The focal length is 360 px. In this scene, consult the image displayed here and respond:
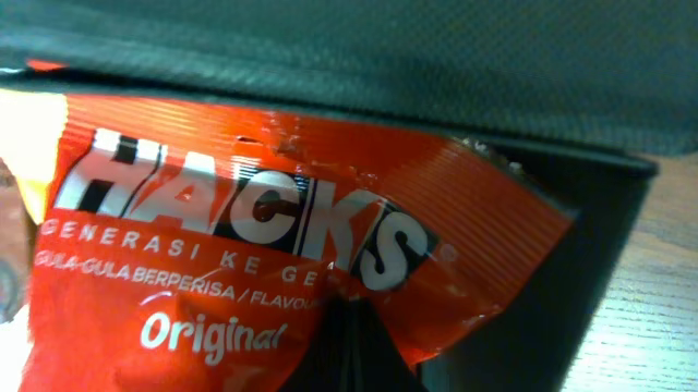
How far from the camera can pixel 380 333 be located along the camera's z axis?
0.233 feet

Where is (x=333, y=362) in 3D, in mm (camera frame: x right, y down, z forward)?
(-2, 29, 62)

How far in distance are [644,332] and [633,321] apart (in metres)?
0.010

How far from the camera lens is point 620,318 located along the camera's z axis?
16.2 centimetres

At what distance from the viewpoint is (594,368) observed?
0.559 feet

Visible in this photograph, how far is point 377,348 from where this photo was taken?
0.214 feet

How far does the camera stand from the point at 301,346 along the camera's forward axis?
9.1 cm

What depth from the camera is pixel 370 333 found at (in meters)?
0.071

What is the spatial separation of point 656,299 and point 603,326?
0.085 ft

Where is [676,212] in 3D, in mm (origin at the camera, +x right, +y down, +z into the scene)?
(138, 8, 146)

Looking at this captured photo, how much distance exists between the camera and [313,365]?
60mm

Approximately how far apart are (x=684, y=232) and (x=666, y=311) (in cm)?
4.1

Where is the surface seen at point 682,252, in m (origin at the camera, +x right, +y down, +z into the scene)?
(0.147, 0.025, 0.153)

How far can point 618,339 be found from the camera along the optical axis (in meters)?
0.166

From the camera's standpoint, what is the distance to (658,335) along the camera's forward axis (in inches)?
6.60
